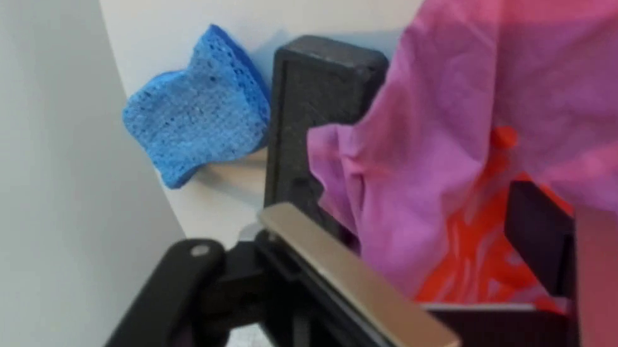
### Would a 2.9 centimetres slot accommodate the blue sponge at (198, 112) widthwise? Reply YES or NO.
NO

